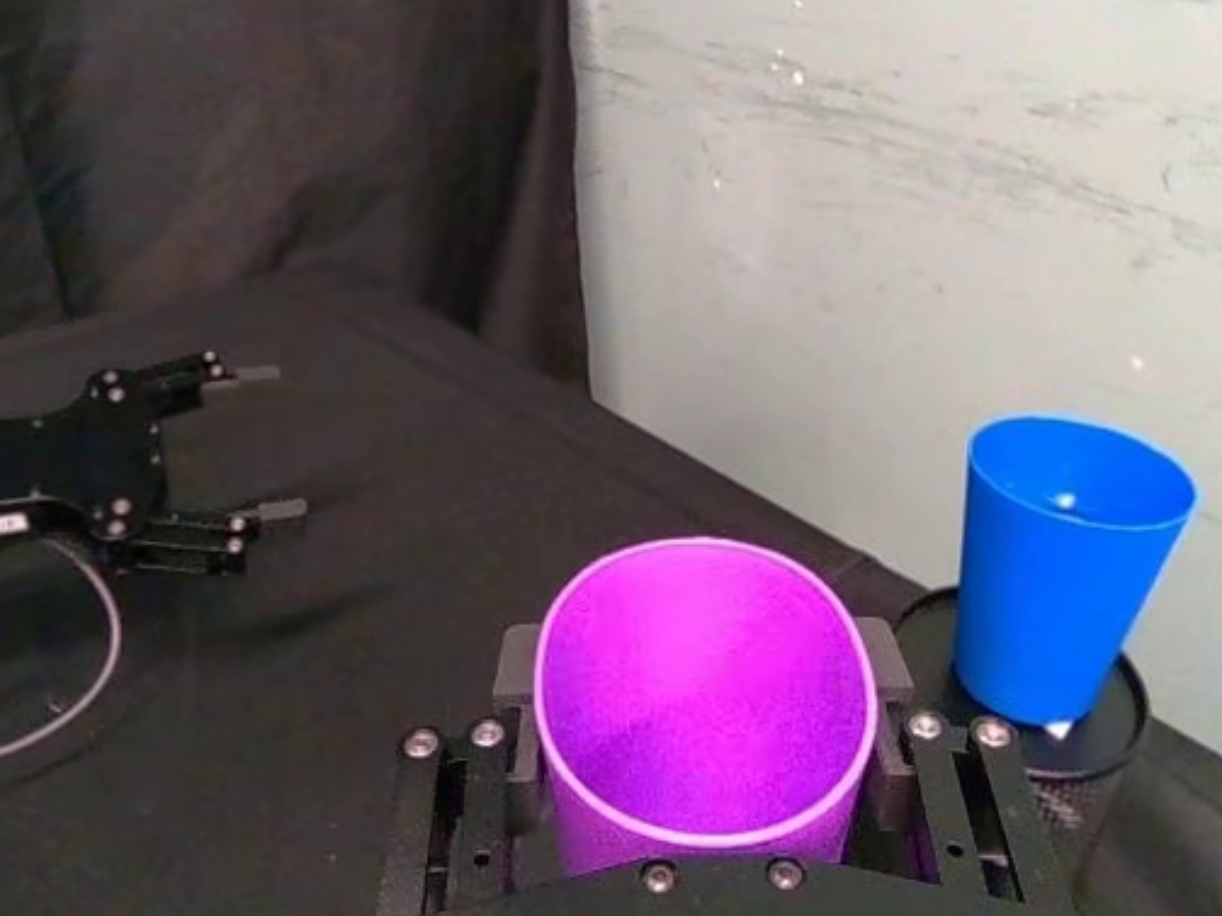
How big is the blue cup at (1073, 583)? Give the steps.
Physical size ≈ 9.3 cm
Endpoints: (1064, 720), (1084, 425)
Apparent size = sqrt((1084 - 1064)^2 + (720 - 425)^2) = 296 px
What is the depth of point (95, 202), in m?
0.779
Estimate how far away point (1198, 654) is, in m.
0.679
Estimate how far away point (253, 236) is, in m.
0.849
